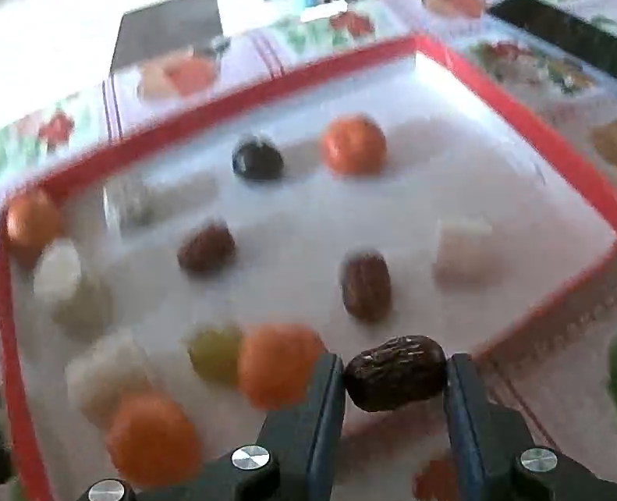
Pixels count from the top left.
From the viewpoint of this photo, the spot at pixel (x=352, y=391) is 4.6 inches away.
The spot at pixel (x=218, y=23) lies at roughly 37.9 inches from the camera.
Straight-line distance, the spot at pixel (x=74, y=387) to the spot at pixel (x=455, y=361): 6.0 inches.
The picture puts the spot at pixel (x=544, y=291) at a depth of 8.0 inches.
The actual distance between the spot at pixel (x=484, y=33) and the spot at pixel (x=416, y=98) is close to 4.7 inches.
Looking through the camera, the spot at pixel (x=484, y=33) is about 13.6 inches away.
The z-distance from the camera to the spot at pixel (x=74, y=387) is 7.0 inches.
Between the spot at pixel (x=416, y=98) and the spot at pixel (x=455, y=361), the more distant from the lens is the spot at pixel (x=416, y=98).
